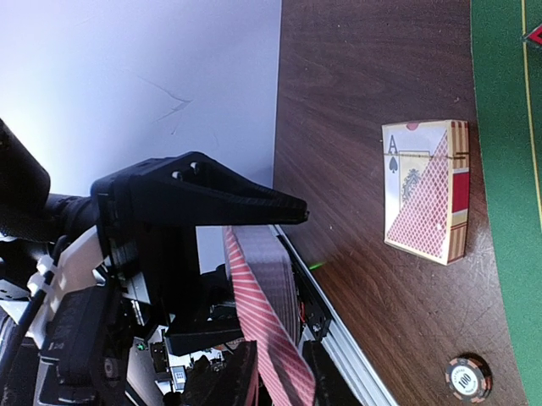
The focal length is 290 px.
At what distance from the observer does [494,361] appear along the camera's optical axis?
0.433 feet

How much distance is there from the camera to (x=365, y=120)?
0.817 ft

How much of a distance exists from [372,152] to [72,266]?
0.787 ft

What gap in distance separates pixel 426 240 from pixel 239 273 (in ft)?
0.419

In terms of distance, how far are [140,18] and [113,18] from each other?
46 mm

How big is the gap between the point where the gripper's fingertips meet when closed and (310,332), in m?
0.368

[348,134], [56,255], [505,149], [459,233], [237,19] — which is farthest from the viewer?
[237,19]

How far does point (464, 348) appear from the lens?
0.159m

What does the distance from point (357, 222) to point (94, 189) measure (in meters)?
0.240

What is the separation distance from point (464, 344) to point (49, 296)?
24.7 centimetres

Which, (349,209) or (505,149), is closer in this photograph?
(505,149)

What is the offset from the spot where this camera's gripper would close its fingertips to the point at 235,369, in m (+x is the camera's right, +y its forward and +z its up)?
(-0.013, -0.020, 0.006)

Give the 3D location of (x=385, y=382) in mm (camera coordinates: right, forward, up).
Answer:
(119, 251, -196)

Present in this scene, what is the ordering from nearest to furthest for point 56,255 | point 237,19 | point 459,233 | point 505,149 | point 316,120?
point 56,255, point 505,149, point 459,233, point 316,120, point 237,19

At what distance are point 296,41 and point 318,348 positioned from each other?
37.6 cm

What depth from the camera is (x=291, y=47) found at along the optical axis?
1.207 feet

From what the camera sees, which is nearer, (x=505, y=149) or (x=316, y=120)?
(x=505, y=149)

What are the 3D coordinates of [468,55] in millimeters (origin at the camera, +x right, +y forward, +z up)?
(120, 134, 90)

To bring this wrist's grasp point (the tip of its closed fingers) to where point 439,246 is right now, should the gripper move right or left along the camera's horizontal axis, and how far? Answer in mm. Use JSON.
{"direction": "right", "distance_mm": 104}

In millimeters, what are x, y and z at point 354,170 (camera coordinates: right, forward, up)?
(79, 279, 30)

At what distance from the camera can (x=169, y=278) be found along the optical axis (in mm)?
156

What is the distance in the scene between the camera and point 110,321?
86 millimetres

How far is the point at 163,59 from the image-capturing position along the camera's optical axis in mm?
406

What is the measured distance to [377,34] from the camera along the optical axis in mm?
208

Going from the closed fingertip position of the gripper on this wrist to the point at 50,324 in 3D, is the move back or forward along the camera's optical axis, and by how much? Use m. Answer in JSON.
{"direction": "back", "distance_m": 0.019}

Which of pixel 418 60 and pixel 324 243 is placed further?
pixel 324 243

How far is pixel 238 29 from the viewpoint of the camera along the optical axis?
16.08 inches
